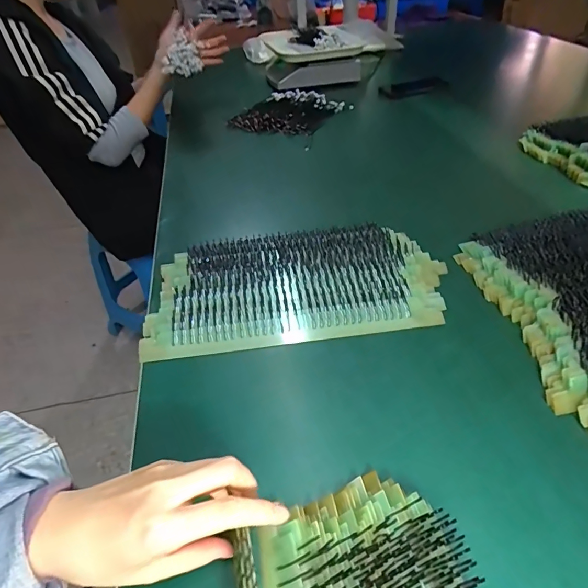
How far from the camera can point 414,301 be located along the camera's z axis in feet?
1.463

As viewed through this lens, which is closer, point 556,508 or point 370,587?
point 370,587

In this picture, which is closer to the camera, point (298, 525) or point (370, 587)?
point (370, 587)

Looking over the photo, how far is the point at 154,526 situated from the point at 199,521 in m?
0.025

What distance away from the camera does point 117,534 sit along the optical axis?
227 mm

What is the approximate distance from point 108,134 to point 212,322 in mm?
677

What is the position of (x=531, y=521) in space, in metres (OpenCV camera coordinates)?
(0.169, 0.162, 0.291)

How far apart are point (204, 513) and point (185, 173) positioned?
0.768m

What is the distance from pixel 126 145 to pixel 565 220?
34.20 inches

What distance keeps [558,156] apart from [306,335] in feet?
1.862

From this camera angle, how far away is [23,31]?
754 mm

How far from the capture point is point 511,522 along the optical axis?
0.291m

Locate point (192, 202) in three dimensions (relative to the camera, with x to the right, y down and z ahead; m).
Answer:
(-0.221, -0.198, 0.889)

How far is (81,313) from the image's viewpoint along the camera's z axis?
1.627 metres

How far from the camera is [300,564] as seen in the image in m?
0.257

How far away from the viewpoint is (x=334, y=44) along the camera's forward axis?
1.011 meters

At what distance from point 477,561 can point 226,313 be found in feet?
0.989

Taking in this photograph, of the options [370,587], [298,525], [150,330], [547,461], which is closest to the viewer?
[370,587]

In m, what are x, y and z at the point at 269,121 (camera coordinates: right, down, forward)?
(-0.053, -0.366, 0.869)

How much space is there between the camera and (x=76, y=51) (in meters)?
0.890

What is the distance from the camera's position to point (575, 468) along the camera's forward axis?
0.318m

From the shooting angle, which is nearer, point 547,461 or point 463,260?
point 547,461

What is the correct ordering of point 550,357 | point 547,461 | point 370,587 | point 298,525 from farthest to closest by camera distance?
point 550,357
point 547,461
point 298,525
point 370,587
